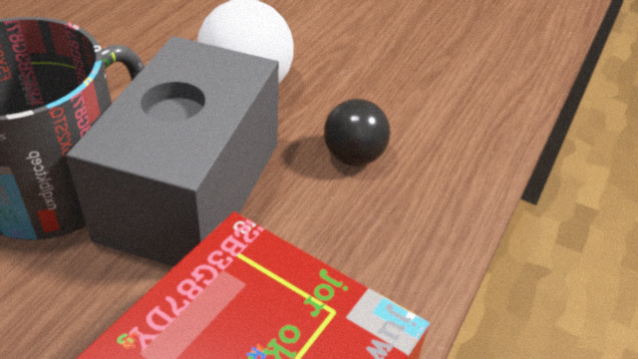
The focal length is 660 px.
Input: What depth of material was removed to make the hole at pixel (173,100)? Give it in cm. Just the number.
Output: 1.2
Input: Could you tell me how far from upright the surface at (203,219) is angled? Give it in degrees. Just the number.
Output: 0
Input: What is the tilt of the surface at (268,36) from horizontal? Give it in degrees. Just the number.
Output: 48
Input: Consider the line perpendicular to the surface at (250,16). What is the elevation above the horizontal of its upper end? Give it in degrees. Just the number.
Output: 72
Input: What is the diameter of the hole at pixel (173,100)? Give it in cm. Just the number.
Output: 3.5
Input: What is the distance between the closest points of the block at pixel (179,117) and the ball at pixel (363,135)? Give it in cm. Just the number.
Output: 3.0
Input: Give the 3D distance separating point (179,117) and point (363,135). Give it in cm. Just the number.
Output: 11.0
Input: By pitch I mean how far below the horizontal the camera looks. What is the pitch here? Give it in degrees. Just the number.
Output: 45
